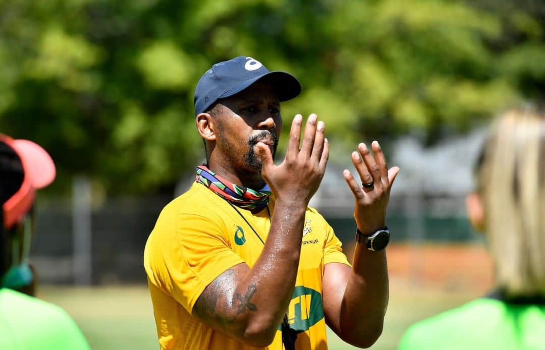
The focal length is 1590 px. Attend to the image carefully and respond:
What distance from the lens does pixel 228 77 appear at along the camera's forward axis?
262 inches

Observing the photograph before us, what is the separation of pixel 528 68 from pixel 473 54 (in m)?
5.65

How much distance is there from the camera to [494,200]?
13.6ft

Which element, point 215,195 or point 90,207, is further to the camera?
point 90,207

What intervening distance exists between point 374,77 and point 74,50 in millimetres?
8403

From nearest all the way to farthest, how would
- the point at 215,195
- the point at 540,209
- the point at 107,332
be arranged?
the point at 540,209 → the point at 215,195 → the point at 107,332

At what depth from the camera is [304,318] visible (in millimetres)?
6402

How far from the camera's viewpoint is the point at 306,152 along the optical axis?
570 centimetres

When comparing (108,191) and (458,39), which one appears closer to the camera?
(458,39)

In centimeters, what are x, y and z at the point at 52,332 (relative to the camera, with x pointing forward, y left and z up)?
(521, 72, -52)

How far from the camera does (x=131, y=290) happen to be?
4469cm

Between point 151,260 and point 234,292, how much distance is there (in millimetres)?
718

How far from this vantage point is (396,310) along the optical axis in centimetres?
3341

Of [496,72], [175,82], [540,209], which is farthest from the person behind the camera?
[496,72]

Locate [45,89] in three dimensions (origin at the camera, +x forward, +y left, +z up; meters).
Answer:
(43.00, 6.17, 2.32)

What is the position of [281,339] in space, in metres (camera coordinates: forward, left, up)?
(6.23, -0.04, -0.65)

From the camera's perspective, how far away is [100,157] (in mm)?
46687

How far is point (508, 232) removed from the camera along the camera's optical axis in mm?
4078

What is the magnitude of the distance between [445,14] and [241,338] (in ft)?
133

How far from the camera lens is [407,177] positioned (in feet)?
174

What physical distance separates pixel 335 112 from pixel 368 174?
36703 mm

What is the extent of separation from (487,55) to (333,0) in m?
6.57

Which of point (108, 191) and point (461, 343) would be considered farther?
point (108, 191)
